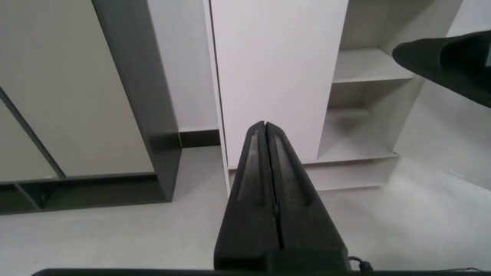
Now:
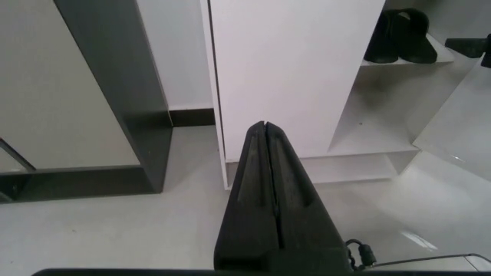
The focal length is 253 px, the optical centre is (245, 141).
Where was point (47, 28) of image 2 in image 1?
[96, 54]
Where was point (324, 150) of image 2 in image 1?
[313, 157]
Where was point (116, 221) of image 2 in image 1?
[129, 226]
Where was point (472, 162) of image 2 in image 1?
[445, 163]
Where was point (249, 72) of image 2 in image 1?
[245, 86]
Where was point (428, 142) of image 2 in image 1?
[405, 148]
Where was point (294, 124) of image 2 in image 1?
[285, 131]
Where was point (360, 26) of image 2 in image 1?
[327, 47]
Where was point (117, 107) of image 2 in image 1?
[140, 118]
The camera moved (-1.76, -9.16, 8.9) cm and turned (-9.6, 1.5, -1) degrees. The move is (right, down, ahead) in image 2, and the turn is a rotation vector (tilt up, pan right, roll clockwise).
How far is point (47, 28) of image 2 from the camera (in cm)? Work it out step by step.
Match in image 1: (96, 54)
Lens distortion: small
With the camera's turn undone = (96, 54) rotated by (9.6, -1.5, 1) degrees = (77, -2)
Shift in x = 77 - 47 = 30 px
Pixels from centre = 77 - 245 = -168 px
Depth = (focal length * move right - pixels from centre * move ahead) / shift = (253 * (-1.76) - (-168) * 8.9) / 30 = (-445.28 - (-1495.2)) / 30 = 1049.92 / 30 = 35.0 cm
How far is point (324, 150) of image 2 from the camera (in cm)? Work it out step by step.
Match in image 1: (313, 157)
Lens distortion: small
With the camera's turn undone = (313, 157) rotated by (9.6, -1.5, 1) degrees = (306, 116)
Shift in y = 116 - 150 = -34 px
Pixels from centre = 116 - 141 = -25 px
Depth = (focal length * move down - pixels from centre * move ahead) / shift = (253 * (-9.16) - (-25) * 8.9) / (-34) = (-2317.48 - (-222.5)) / (-34) = -2094.98 / (-34) = 61.6 cm
